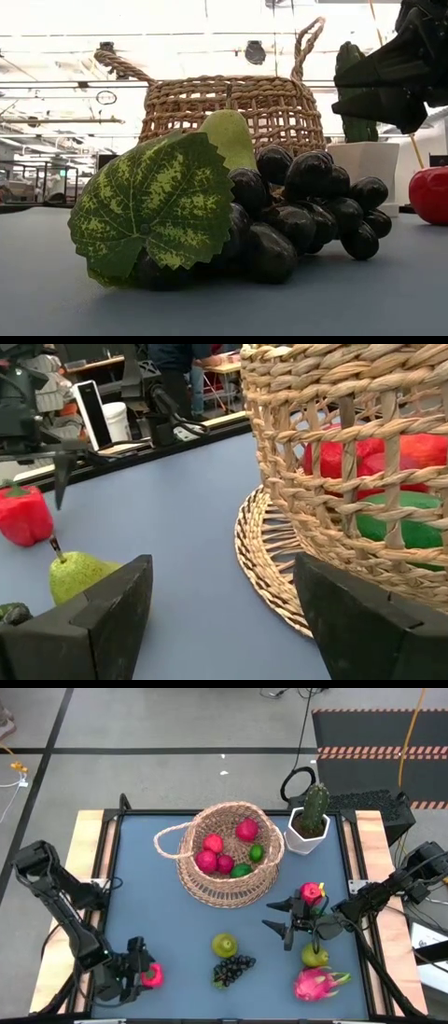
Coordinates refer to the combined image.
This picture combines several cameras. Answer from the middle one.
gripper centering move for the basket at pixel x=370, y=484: 8.0 centimeters to the right, 1.5 centimeters up.
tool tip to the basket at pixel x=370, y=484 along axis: 5.5 centimeters.
